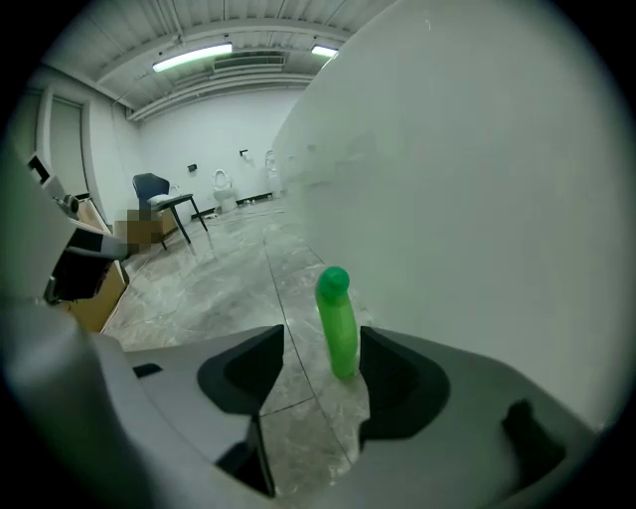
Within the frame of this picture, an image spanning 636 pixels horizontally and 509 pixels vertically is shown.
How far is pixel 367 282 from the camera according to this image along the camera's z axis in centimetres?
35.3

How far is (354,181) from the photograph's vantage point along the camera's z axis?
278 millimetres

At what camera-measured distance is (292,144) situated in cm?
51.6

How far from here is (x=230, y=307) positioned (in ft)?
1.457

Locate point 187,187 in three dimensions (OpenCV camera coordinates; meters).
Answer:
(-2.929, -1.472, 2.531)

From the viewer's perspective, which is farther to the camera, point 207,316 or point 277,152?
point 277,152

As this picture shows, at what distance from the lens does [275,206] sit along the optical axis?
6.613 ft

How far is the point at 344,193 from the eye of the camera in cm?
32.5

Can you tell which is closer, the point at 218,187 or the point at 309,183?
the point at 309,183

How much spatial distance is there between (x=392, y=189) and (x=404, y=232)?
68mm

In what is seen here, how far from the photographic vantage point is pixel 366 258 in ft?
1.077

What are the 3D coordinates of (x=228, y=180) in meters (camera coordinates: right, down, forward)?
(-1.859, -1.492, 2.604)

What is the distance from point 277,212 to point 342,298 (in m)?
1.646

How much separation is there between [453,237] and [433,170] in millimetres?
81

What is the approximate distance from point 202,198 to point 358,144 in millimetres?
3860

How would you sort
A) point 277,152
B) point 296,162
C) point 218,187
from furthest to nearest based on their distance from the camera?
point 218,187
point 277,152
point 296,162

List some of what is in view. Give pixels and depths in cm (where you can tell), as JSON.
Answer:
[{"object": "chair", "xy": [150, 186]}, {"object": "bottle", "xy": [337, 323], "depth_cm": 17.7}]

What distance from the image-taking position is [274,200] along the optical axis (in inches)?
106.35
